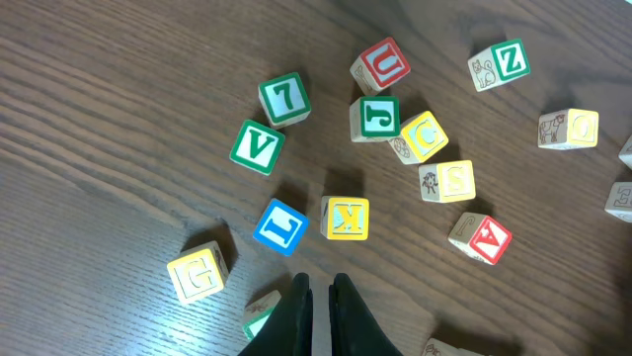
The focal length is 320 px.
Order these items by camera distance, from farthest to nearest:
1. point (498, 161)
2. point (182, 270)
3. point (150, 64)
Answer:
point (498, 161) → point (150, 64) → point (182, 270)

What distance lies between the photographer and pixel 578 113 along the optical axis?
10.37 inches

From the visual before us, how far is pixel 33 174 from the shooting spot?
8.83 inches

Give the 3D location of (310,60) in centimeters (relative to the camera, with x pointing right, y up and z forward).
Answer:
(-0.6, 9.4, 25.8)

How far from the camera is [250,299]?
24.8 cm

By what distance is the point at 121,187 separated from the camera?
0.767ft

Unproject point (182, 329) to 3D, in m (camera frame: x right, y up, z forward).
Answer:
(-0.103, -0.114, 0.240)

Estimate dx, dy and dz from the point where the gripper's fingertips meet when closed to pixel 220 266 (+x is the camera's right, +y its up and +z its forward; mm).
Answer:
(-68, -28, 131)

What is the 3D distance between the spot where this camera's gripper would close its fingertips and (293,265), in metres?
0.163

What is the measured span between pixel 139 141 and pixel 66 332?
145 millimetres

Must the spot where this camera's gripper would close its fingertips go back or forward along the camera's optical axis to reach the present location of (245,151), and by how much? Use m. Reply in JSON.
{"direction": "forward", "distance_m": 0.124}

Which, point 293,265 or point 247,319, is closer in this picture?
point 247,319

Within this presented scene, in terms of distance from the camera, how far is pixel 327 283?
25.8cm

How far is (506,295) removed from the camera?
284 millimetres

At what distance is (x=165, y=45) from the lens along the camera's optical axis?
24.0 cm

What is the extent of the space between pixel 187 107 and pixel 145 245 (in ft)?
0.353

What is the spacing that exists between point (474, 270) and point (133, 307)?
0.277 m

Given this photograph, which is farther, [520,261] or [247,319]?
[520,261]

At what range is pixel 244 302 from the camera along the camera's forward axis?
247 millimetres

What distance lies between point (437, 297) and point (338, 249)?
3.85 inches

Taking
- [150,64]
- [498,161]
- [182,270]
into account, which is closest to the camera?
[182,270]

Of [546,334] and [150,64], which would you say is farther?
[546,334]

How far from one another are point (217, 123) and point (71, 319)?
0.176m

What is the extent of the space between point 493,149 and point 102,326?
0.344 m

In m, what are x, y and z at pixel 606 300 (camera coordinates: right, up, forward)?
(0.273, -0.115, 0.301)

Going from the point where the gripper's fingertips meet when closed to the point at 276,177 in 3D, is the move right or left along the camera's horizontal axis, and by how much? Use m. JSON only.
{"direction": "left", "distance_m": 0.032}

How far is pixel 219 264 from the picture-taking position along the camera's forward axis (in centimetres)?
22.4
